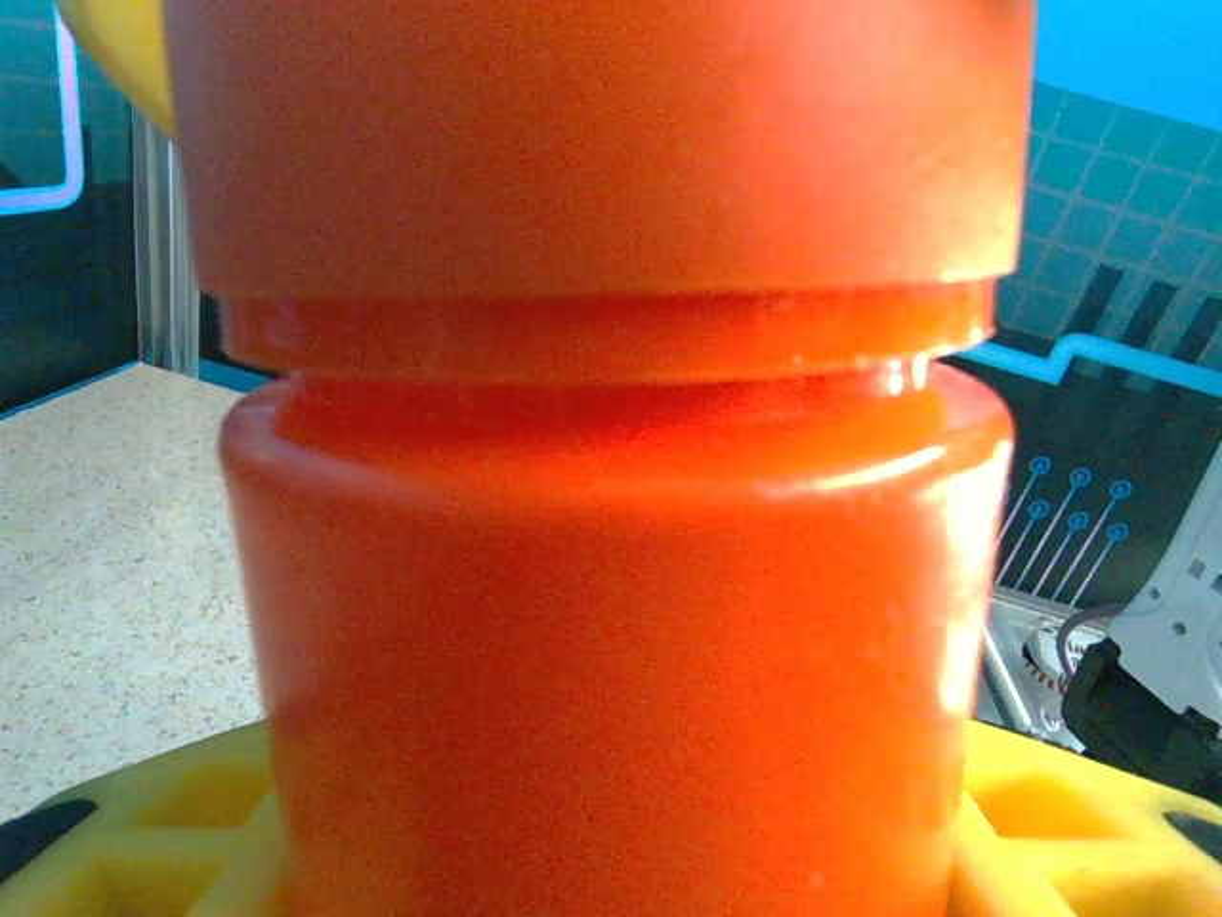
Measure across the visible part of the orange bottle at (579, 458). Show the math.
Actual span ≈ 5.7 cm
Endpoints: (224, 458), (1007, 458)
Apparent span = 1007 - 224 = 783 px
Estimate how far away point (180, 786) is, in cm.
6.6
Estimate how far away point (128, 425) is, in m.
0.584
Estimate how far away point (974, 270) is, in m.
0.050
